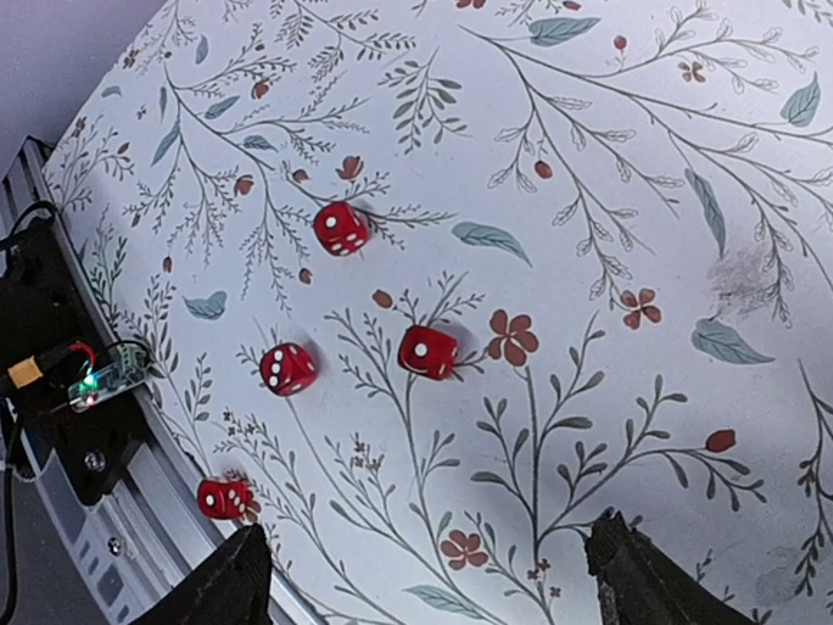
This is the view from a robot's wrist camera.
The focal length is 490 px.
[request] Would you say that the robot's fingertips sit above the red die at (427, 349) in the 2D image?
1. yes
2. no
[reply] 2
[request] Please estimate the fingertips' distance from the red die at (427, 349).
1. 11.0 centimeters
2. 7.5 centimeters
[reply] 2
